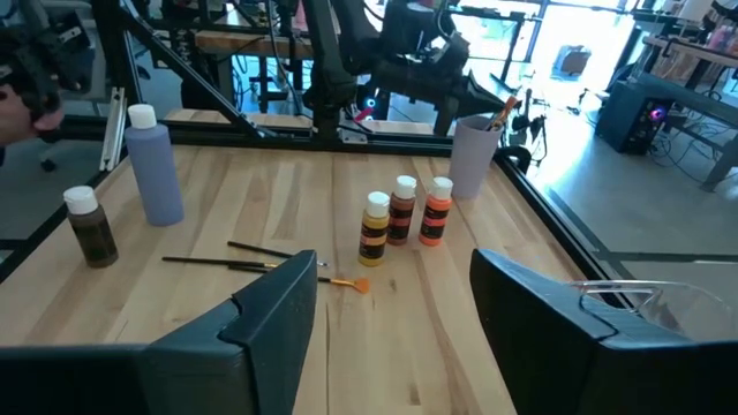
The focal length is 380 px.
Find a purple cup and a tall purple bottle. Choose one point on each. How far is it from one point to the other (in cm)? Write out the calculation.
Purple cup: pixel (475, 142), depth ≈ 60.7 cm
Tall purple bottle: pixel (147, 134), depth ≈ 45.5 cm
Gap across the image ≈ 44.6 cm
Depth gap = 60.7 − 45.5 = 15.2 cm
Total distance = √(gap across the image² + depth gap²) = √(44.6² + 15.2²) = 47.1 cm
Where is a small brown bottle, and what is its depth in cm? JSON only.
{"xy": [88, 219], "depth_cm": 41.2}
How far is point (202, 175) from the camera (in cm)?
64.6
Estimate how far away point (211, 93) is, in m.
0.681
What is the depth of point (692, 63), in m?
3.192
